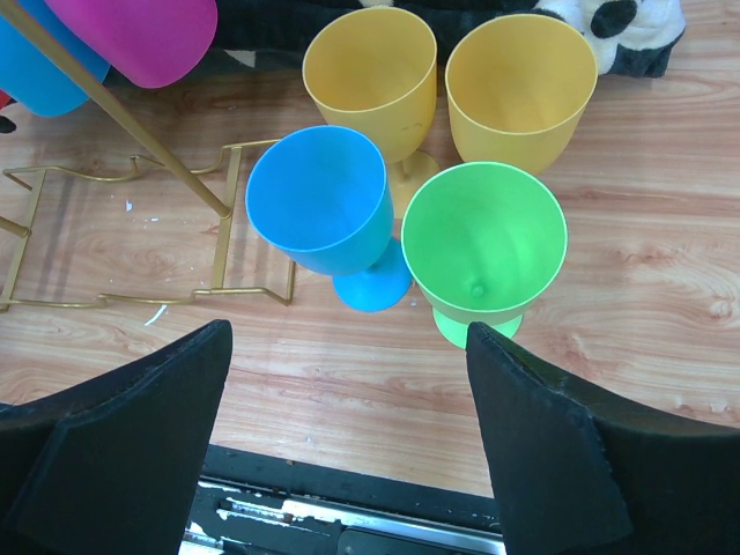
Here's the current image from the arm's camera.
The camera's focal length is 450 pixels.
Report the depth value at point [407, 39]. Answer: ~300 mm
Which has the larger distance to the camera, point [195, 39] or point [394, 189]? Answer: Point [394, 189]
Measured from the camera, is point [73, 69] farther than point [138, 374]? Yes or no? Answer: Yes
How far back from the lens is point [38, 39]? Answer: ~229 mm
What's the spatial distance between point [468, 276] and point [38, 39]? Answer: ~291 mm
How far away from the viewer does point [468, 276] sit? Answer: ~330 mm
